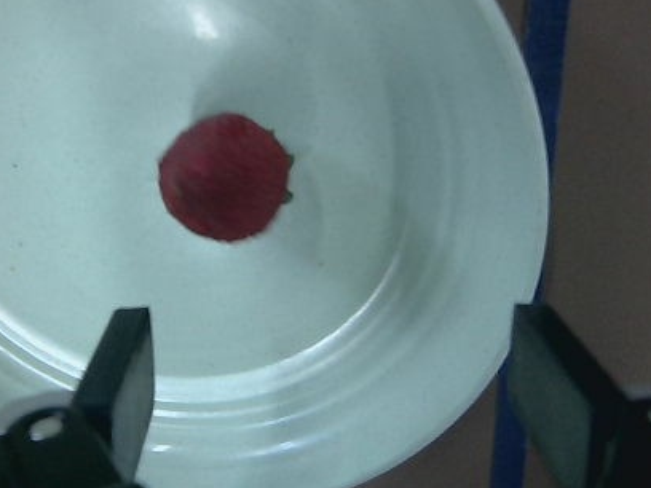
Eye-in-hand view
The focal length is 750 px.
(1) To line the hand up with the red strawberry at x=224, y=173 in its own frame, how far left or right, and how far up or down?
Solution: 25 mm left; 30 mm up.
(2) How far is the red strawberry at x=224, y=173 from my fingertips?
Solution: 48 mm.
